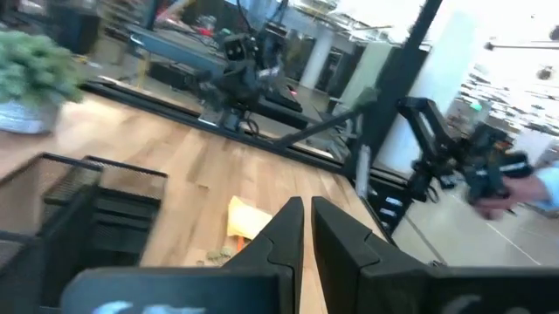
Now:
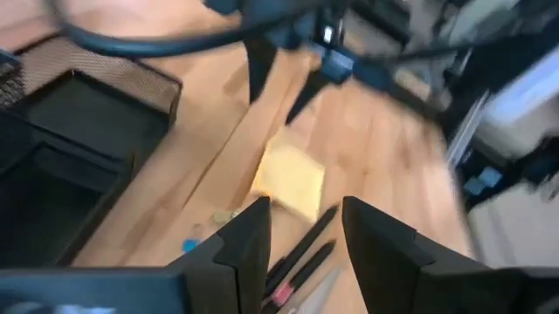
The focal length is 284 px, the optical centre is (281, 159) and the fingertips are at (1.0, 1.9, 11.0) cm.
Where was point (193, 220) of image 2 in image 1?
[195, 258]
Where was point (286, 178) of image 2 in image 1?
[249, 225]
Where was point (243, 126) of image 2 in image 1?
[208, 200]
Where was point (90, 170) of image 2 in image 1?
[129, 234]
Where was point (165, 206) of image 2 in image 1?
[174, 253]
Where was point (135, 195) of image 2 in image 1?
[152, 251]
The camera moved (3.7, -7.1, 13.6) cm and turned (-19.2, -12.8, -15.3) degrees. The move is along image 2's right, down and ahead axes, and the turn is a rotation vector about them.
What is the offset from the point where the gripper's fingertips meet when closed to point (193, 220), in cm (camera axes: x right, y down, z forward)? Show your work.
In image 1: (195, 258)
Lens distortion: small
Without the rotation = (195, 258) rotated by (19.2, 12.8, 15.3) degrees = (254, 142)
Parallax in y = 142 - 220 = -78 px
Pixels from centre = 142 - 159 = -17 px
Depth = (focal length · move down - pixels from centre · move ahead) / parallax = (284 · (-7.1) - (-17) · 13.6) / (-78) = (-2016.4 - (-231.2)) / (-78) = -1785.2 / (-78) = 22.9 cm
Right of the camera = (x - centre x) · depth / focal length = (193 - 281) · 22.9 / 284 = -7.1 cm
Down from the camera = (y - centre y) · depth / focal length = (220 - 159) · 22.9 / 284 = 4.9 cm
From the fingertips = (right, down, depth) - fingertips = (-7.1, 4.9, 22.9) - (1.0, 1.9, 11.0) = (-8.1, 3.0, 11.9) cm
Between the fingers? no
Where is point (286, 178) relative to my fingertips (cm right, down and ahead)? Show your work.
In image 1: (249, 225)
Lens distortion: small
Without the rotation = (249, 225) rotated by (19.2, 12.8, 15.3) degrees = (309, 127)
Parallax in y = 127 - 178 = -51 px
Pixels from centre = 127 - 159 = -32 px
Depth = (focal length · move down - pixels from centre · move ahead) / parallax = (284 · (-7.1) - (-32) · 13.6) / (-51) = (-2016.4 - (-435.2)) / (-51) = -1581.2 / (-51) = 31.0 cm
Right of the camera = (x - centre x) · depth / focal length = (286 - 281) · 31.0 / 284 = 0.5 cm
Down from the camera = (y - centre y) · depth / focal length = (178 - 159) · 31.0 / 284 = 2.1 cm
From the fingertips = (right, down, depth) - fingertips = (0.5, 2.1, 31.0) - (1.0, 1.9, 11.0) = (-0.5, 0.2, 20.0) cm
Between the fingers? no
